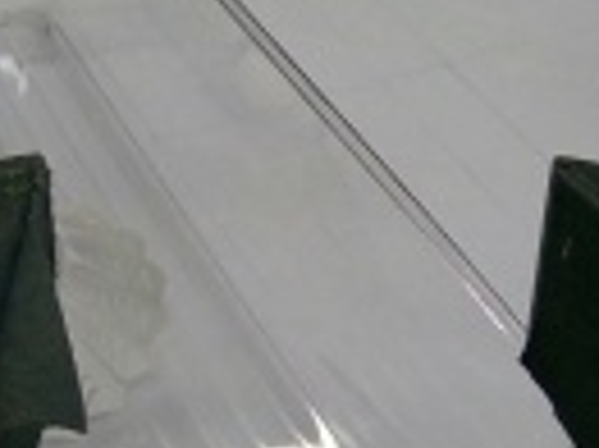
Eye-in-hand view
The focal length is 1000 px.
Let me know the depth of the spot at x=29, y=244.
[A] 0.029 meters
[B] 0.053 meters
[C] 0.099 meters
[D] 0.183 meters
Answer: [C]
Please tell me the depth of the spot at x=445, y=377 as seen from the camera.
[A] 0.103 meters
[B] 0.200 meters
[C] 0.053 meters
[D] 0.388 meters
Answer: [B]
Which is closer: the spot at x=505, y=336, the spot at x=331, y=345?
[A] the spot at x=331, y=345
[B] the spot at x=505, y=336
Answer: [B]
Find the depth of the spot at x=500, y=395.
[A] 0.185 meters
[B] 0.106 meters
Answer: [A]
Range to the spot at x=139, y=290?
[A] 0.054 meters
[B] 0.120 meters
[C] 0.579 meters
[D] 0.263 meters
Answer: [D]
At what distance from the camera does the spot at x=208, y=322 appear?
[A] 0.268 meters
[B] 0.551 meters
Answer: [A]
